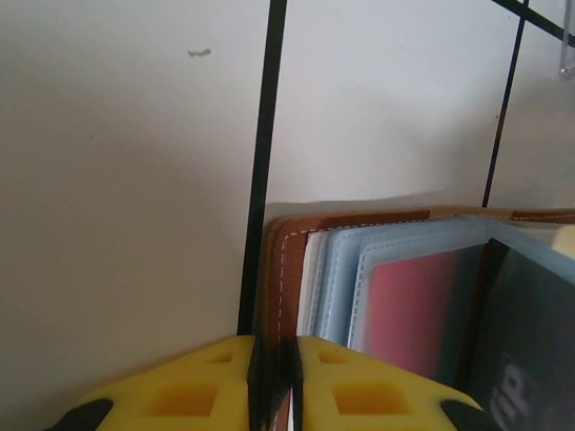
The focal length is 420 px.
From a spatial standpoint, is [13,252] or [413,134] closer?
[13,252]

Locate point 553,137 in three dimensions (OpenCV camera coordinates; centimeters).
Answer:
(11.1, -3.3, 17.5)

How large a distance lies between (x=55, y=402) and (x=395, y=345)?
0.08m

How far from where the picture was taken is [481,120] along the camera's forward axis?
13.5 cm

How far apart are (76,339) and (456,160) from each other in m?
0.11

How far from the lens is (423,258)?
0.11m

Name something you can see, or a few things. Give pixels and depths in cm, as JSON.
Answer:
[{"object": "dark grey card", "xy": [536, 369], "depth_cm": 10.8}, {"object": "wallet", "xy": [284, 264], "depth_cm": 8.8}, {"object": "red card", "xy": [413, 305], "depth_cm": 10.9}]

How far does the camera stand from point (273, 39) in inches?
3.08

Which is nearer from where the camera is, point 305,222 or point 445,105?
point 305,222

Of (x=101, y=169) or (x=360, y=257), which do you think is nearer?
(x=101, y=169)

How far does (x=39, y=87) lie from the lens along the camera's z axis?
5.6 centimetres

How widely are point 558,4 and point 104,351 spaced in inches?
7.13

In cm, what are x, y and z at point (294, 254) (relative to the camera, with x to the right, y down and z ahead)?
(0.1, 0.8, 8.9)

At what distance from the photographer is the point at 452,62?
0.384 feet

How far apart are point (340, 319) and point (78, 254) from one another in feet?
0.19

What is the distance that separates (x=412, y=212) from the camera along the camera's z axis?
120 millimetres

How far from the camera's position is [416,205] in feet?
0.40

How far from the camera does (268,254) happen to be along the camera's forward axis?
0.291 feet
